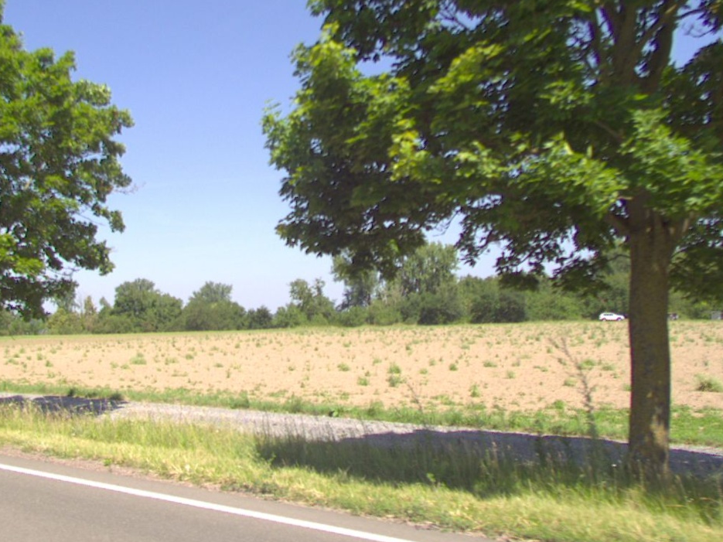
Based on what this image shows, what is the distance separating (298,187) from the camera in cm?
945

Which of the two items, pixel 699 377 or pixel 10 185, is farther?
pixel 699 377

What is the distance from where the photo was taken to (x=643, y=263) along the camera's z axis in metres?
8.64

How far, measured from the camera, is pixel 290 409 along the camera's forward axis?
19.8 metres

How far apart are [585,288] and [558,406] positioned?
12176mm

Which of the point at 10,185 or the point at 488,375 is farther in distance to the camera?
the point at 488,375

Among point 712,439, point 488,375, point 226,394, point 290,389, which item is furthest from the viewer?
point 488,375

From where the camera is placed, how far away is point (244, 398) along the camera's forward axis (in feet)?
78.9

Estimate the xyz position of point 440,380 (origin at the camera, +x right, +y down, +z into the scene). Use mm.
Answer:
(2928, 4123, 30392)

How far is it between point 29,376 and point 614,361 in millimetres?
29337

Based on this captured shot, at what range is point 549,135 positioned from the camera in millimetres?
6903

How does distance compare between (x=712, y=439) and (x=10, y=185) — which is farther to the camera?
(x=10, y=185)

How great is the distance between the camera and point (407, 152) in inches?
247

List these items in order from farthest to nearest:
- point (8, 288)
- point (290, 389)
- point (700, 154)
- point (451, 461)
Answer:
1. point (290, 389)
2. point (8, 288)
3. point (451, 461)
4. point (700, 154)

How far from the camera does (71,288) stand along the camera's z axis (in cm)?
1711

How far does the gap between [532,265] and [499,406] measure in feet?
34.9

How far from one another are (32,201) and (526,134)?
40.9 ft

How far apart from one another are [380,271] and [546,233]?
109 inches

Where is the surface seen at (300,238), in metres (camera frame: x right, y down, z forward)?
(-0.78, -0.40, 9.67)

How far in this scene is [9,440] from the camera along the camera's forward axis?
10.2m

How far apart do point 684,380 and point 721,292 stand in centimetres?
2086

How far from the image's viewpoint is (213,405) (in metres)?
21.3

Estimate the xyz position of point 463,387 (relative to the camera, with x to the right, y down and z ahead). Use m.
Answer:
(3.38, 3.90, 27.15)
